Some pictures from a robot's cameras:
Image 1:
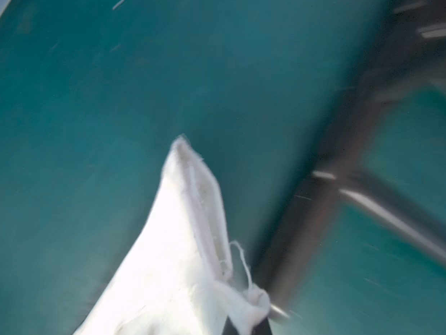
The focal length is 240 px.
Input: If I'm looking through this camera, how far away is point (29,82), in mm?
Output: about 204 mm
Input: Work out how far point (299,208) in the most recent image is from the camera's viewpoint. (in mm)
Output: about 201 mm
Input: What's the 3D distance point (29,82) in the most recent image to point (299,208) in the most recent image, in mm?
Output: about 234 mm
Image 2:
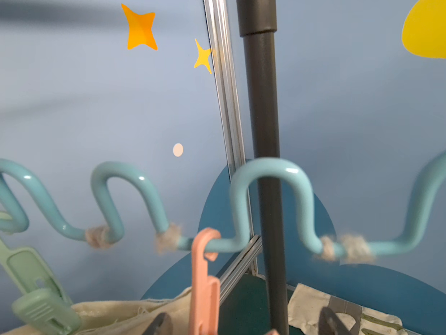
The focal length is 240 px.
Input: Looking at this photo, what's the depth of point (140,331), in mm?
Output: about 145 mm
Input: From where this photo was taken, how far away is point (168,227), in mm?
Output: about 102 mm
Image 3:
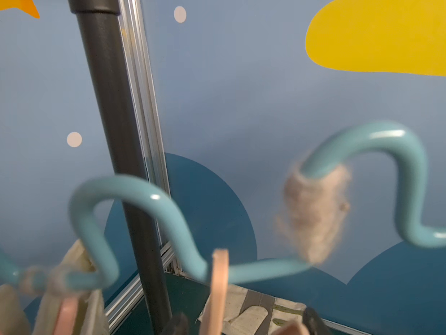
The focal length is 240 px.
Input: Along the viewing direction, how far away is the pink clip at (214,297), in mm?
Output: about 78 mm
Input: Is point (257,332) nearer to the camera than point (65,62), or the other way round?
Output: point (65,62)
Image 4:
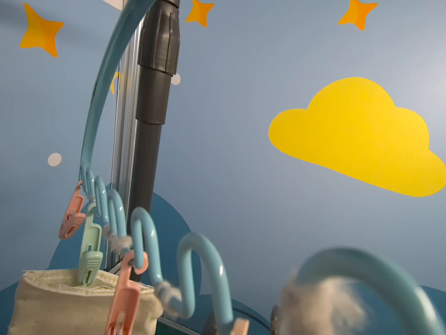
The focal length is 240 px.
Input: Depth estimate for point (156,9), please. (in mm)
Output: about 198 mm
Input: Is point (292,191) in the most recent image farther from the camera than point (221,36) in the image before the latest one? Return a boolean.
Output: true
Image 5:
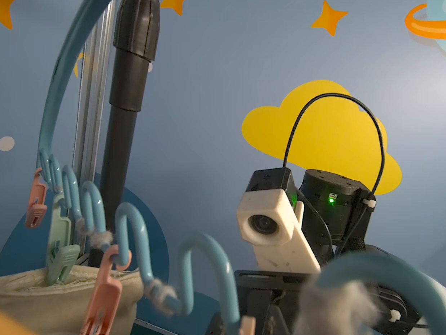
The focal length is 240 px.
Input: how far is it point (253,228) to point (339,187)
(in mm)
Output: about 112 mm
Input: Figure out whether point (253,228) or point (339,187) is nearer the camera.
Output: point (253,228)
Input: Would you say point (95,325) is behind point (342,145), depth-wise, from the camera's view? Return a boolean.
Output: false
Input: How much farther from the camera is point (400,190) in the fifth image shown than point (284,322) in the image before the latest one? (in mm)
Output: 379 mm
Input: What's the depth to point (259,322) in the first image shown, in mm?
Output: about 81 mm
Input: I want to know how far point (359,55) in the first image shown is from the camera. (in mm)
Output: about 219 mm
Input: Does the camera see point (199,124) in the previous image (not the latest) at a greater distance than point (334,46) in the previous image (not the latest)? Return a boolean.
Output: true
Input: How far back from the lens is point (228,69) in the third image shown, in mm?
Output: about 436 mm
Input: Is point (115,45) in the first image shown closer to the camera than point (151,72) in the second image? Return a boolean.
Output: true
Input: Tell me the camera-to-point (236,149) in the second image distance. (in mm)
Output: about 589 mm
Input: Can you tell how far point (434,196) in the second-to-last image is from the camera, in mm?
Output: about 416 mm
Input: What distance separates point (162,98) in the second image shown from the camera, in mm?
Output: about 427 mm
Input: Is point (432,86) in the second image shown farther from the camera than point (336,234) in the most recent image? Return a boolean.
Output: true
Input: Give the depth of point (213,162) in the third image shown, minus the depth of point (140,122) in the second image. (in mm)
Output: 133 mm
